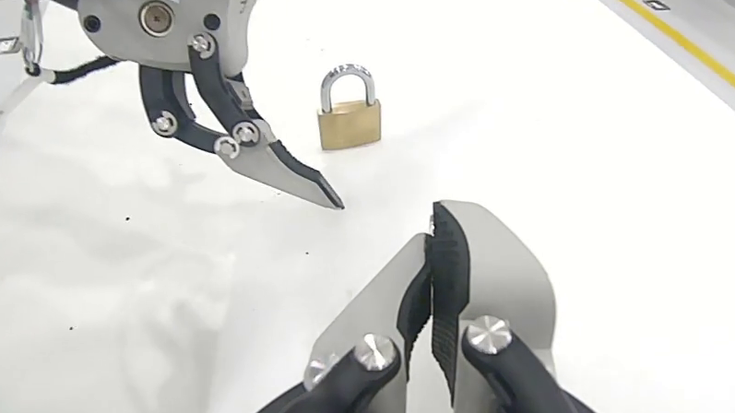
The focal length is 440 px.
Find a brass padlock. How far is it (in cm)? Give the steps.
Position in the image: (352, 122)
Endpoints: (321, 109), (379, 102)
Size in pixels = √((379 − 321)² + (109 − 102)²) = 58 px
Actual size ≈ 4.1 cm
Depth = focal length × actual size ÷ size in pixels = 440 × 4.1 ÷ 58 = 31.1 cm
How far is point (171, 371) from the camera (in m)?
0.215
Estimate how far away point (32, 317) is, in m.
0.227
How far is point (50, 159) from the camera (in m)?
0.303
